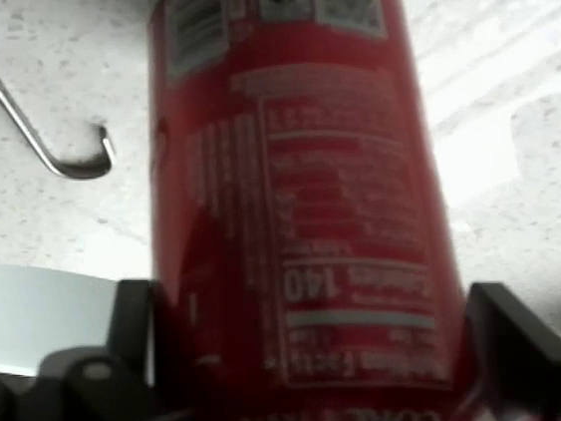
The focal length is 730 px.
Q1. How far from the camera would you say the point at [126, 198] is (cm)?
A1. 28

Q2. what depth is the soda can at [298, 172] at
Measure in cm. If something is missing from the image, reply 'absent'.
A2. 14

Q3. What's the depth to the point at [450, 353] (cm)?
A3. 14

